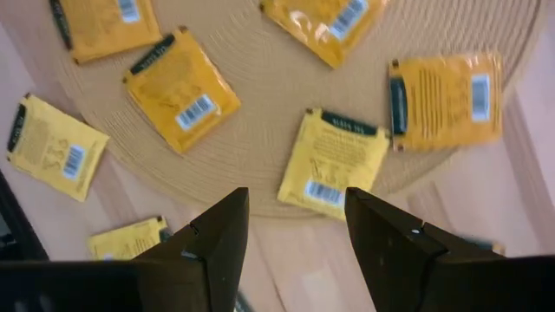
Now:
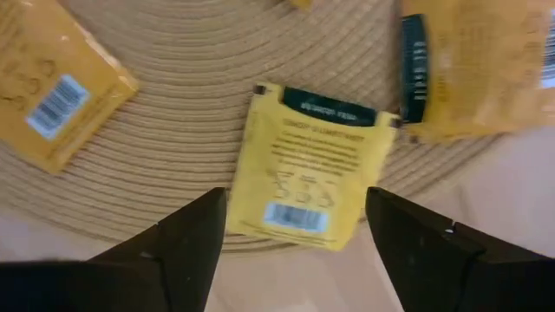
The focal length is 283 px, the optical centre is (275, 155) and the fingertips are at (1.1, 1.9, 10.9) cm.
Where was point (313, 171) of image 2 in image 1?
[338, 161]
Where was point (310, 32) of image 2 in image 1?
[338, 81]
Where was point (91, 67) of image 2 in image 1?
[218, 91]
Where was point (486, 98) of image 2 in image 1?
[441, 124]
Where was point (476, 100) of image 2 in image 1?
[435, 125]
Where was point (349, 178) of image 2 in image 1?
[359, 168]
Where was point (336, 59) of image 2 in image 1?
[353, 97]
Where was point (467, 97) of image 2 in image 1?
[430, 123]
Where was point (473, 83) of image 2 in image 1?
[433, 115]
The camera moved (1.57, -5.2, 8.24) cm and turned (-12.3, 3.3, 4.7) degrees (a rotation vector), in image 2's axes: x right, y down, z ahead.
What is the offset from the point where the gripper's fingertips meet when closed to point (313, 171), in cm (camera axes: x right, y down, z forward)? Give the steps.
Same point in image 1: (338, 161)
Lens distortion: small
With the camera's turn undone = (338, 161) rotated by (12.3, -3.3, -4.7) degrees = (320, 95)
Shift in y = 95 - 171 = -76 px
Pixels from centre = 95 - 155 = -60 px
Depth = (focal length × move down - pixels from centre × move ahead) / shift = (283 × (-5.2) - (-60) × 8.24) / (-76) = (-1471.6 - (-494.4)) / (-76) = -977.2 / (-76) = 12.9 cm
Right of the camera = (x - centre x) × depth / focal length = (313 - 275) × 12.9 / 283 = 1.7 cm
Down from the camera = (y - centre y) × depth / focal length = (171 - 155) × 12.9 / 283 = 0.7 cm
Offset = (right, down, depth) - fingertips = (1.7, 0.7, 12.9) - (1.1, 1.9, 10.9) = (0.6, -1.2, 2.0) cm
Is that point where the fingertips would close? no
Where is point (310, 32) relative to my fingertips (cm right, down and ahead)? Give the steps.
Same point in image 1: (338, 81)
Lens distortion: small
With the camera's turn undone = (338, 81) rotated by (12.3, -3.3, -4.7) degrees = (316, 8)
Shift in y = 8 - 32 = -24 px
Pixels from centre = 8 - 155 = -147 px
Depth = (focal length × move down - pixels from centre × move ahead) / shift = (283 × (-5.2) - (-147) × 8.24) / (-24) = (-1471.6 - (-1211.28)) / (-24) = -260.32 / (-24) = 10.8 cm
Right of the camera = (x - centre x) × depth / focal length = (310 - 275) × 10.8 / 283 = 1.3 cm
Down from the camera = (y - centre y) × depth / focal length = (32 - 155) × 10.8 / 283 = -4.7 cm
Offset = (right, down, depth) - fingertips = (1.3, -4.7, 10.8) - (1.1, 1.9, 10.9) = (0.2, -6.6, -0.1) cm
Is that point where the fingertips would close? no
